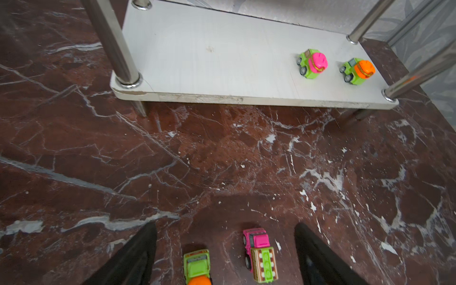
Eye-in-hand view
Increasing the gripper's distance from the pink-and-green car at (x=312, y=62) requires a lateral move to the left.
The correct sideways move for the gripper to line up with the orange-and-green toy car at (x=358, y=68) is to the right.
